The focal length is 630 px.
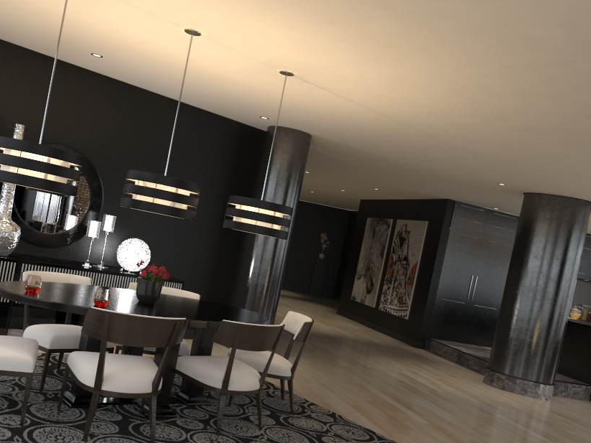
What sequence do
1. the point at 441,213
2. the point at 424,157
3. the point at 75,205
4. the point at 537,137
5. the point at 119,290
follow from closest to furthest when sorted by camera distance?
the point at 119,290 → the point at 537,137 → the point at 75,205 → the point at 424,157 → the point at 441,213

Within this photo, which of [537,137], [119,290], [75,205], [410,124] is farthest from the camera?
[75,205]

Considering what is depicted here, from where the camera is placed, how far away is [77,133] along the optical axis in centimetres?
658

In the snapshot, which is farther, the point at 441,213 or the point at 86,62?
the point at 441,213

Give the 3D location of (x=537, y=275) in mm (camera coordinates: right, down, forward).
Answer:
(3267, 730, 8564)

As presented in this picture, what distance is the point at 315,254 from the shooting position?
62.8ft

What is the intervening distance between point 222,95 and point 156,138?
1.08 m

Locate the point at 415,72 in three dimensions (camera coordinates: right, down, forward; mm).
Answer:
(839, -1036, 4535)

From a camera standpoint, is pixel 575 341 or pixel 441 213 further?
pixel 441 213

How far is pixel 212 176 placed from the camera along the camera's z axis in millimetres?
7698

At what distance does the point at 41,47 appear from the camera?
237 inches

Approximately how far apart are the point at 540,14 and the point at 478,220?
870 cm

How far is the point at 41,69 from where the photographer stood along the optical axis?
6292 millimetres

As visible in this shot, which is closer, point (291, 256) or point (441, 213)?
point (441, 213)

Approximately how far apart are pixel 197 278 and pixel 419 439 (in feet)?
11.6

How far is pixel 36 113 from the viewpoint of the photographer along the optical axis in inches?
248

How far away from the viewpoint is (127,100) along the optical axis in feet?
22.6

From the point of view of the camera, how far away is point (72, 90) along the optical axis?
6505 millimetres

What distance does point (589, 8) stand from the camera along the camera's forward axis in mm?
3044

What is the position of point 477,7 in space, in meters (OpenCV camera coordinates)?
(0.91, -1.07, 3.27)

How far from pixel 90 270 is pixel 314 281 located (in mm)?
12999

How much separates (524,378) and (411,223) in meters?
4.51

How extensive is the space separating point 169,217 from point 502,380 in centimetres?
499
